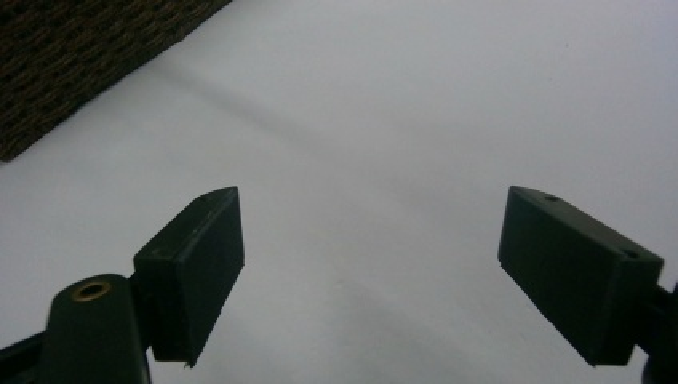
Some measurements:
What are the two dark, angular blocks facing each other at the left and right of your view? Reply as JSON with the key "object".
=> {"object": "gripper jaws"}
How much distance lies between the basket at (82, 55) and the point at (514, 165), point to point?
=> 0.346 m.
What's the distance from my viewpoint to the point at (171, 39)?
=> 0.336 m.
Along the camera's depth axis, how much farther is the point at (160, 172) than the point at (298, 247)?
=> 0.050 m.
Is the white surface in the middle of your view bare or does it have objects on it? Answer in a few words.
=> Bare, no objects on it
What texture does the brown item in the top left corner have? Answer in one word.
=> Woven
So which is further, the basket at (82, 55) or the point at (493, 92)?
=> The basket at (82, 55).
